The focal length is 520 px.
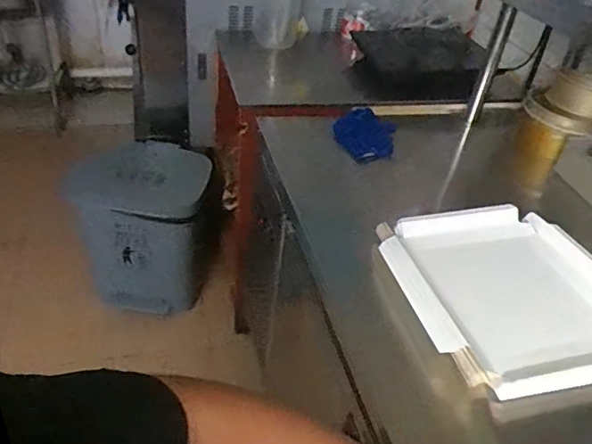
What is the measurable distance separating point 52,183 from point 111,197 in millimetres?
161

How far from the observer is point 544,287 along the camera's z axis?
2.556ft

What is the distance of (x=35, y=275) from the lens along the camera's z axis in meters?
1.500

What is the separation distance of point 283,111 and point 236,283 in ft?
2.018

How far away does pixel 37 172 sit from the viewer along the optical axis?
4.468 ft

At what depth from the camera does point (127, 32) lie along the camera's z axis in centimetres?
219.0

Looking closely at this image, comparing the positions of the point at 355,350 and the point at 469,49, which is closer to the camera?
the point at 355,350

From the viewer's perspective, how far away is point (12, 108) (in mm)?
2491

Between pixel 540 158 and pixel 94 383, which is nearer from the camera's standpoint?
pixel 94 383

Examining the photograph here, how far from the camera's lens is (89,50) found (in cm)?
258.4

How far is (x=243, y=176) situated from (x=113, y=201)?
1.186 ft

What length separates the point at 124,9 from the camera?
6.813ft

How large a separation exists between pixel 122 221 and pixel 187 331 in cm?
43.8

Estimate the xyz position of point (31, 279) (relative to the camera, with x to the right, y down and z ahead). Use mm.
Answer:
(-768, 167, 1503)

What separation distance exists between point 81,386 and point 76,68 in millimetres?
2397

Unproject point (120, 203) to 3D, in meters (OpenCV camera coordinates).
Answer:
(-0.474, -0.049, 1.400)

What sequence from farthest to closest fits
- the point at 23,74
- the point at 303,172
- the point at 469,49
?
1. the point at 23,74
2. the point at 469,49
3. the point at 303,172

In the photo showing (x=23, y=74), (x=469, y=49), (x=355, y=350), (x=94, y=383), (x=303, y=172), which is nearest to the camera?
(x=94, y=383)

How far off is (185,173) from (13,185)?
1.495ft

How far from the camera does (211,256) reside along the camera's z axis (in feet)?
5.038

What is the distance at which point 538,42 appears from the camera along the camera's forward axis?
128.5 centimetres

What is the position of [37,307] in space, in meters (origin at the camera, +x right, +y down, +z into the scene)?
(-0.769, 0.253, 1.536)

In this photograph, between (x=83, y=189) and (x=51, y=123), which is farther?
(x=51, y=123)
